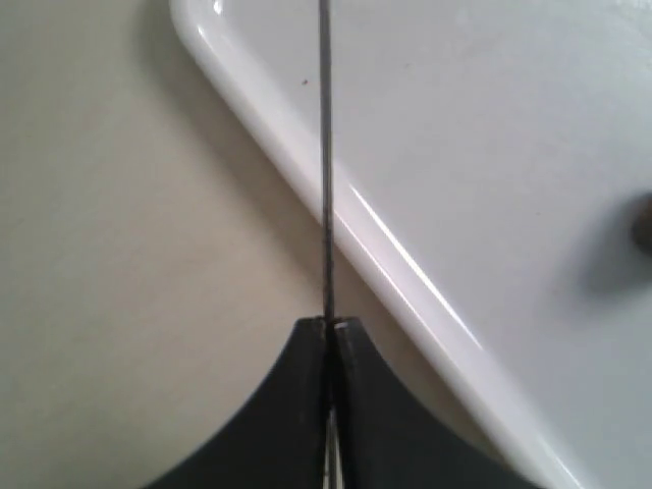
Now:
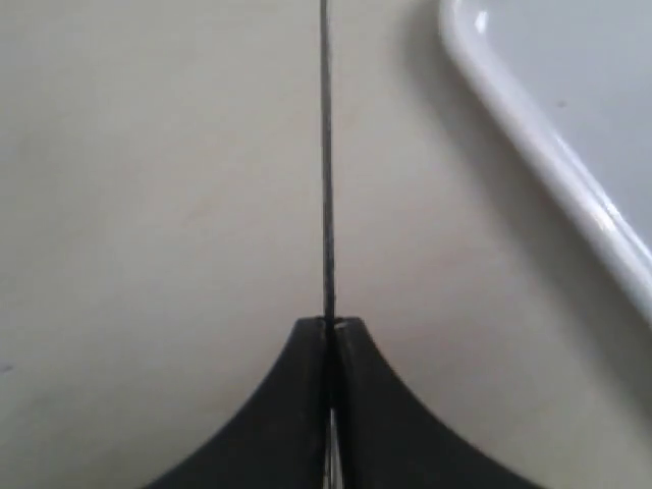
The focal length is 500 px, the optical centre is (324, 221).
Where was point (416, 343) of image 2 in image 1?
[152, 348]
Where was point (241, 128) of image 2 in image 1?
out of view
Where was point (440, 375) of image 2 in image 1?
[179, 376]
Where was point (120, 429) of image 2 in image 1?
out of view
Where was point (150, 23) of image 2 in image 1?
out of view
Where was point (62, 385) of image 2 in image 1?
out of view
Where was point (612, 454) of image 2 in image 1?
hidden
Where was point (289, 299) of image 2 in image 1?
[13, 323]
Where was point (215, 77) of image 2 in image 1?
out of view
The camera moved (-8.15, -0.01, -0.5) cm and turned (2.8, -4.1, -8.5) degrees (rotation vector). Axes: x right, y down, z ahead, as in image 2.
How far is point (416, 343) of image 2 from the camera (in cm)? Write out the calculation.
Same point in image 1: (152, 348)
Lens distortion: small
With the camera's turn undone = (152, 348) rotated by (-2.8, 4.1, 8.5) degrees = (171, 347)
Disparity in x = 171 − 416 = -245 px
Pixels from centre = 171 − 324 = -153 px
Depth = (focal length × move right − pixels from centre × move ahead) ÷ disparity = (500 × (-8.15) − (-153) × (-0.5)) ÷ (-245) = (-4075 − 76.5) ÷ (-245) = -4151.5 ÷ (-245) = 16.9 cm
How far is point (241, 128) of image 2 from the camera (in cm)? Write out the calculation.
Same point in image 1: out of view, so can't triangulate
Estimated depth ≈ 18.9 cm
